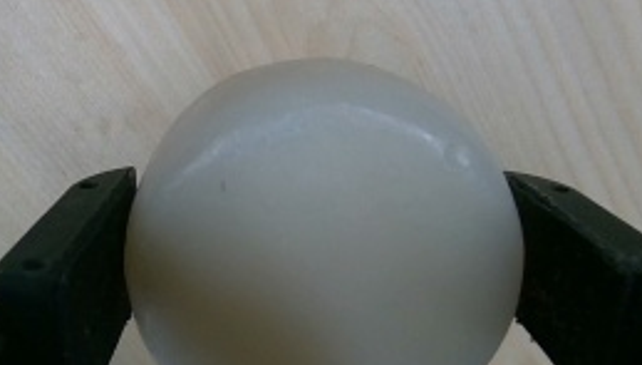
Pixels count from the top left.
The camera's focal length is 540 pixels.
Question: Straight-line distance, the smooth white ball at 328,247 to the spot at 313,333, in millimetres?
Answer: 15 mm.

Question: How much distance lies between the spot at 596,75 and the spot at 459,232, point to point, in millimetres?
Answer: 144 mm.

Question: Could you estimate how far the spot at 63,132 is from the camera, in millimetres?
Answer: 170 mm.

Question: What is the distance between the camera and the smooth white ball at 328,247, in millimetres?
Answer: 79 mm.

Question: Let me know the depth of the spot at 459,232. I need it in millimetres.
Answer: 82 mm.

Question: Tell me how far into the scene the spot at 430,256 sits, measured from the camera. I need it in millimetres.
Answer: 82 mm.

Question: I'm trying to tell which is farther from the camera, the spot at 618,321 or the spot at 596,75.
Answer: The spot at 596,75.

